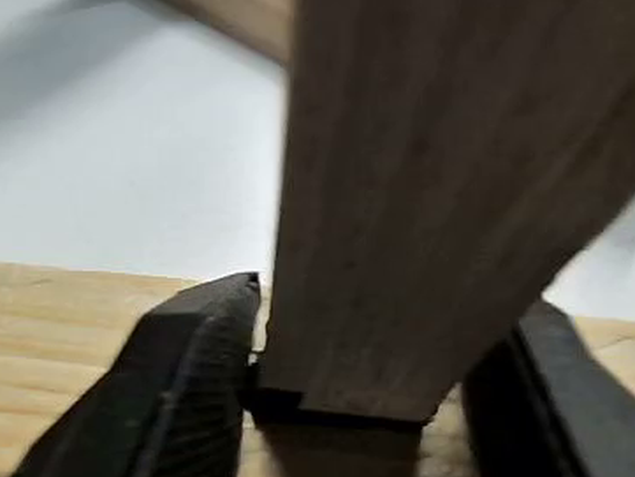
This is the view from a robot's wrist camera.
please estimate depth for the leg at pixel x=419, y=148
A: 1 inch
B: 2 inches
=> B
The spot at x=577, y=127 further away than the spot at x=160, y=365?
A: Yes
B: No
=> B
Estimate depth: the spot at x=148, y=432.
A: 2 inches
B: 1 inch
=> A
